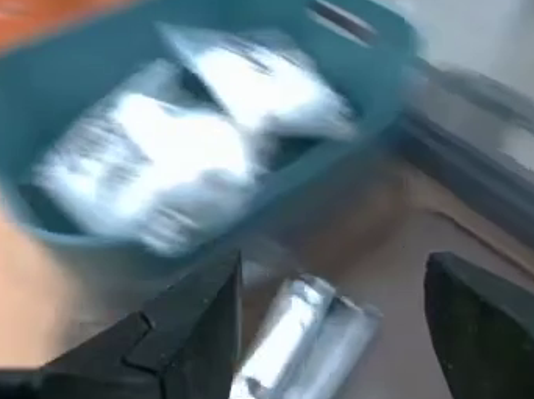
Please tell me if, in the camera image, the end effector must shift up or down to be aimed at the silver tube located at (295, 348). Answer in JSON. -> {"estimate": "down"}
